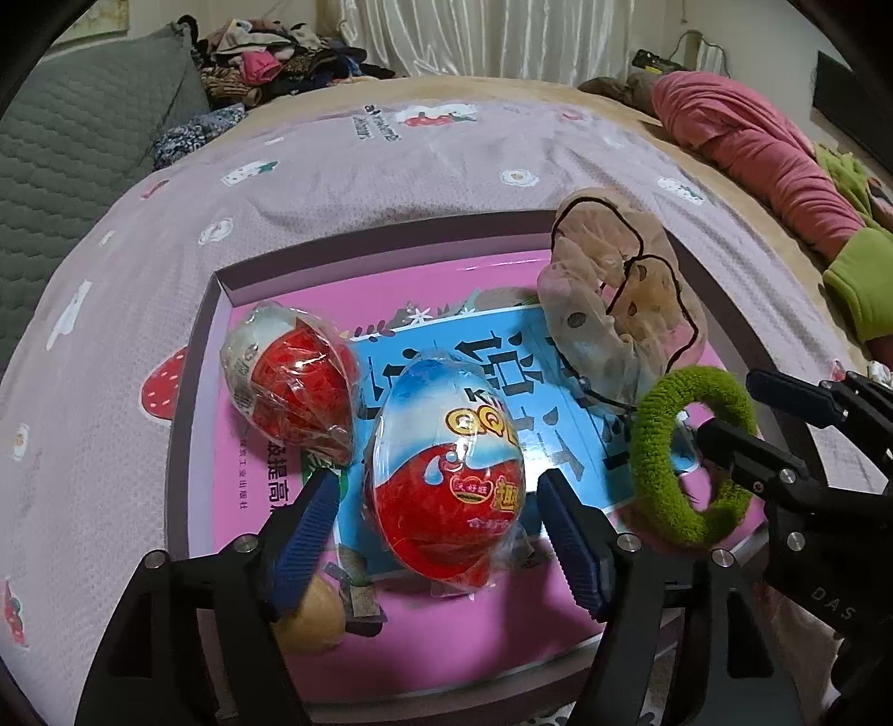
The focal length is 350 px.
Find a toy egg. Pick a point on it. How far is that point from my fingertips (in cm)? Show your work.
Where the fingertips would meet: at (440, 472), depth: about 13.1 cm
Toy egg: at (445, 462), depth: about 8.5 cm
Forward = object depth - fingertip depth = 8.5 - 13.1 = -4.6 cm
Right of the fingertips: about 0.1 cm
Down from the fingertips: about -1.5 cm
Straight-line distance = sqrt(forward^2 + right^2 + down^2) = sqrt((-4.6)^2 + 0.1^2 + (-1.5)^2) = 4.8 cm
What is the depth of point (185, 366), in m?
0.131
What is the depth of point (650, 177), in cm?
30.9
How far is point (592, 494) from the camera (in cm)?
12.8
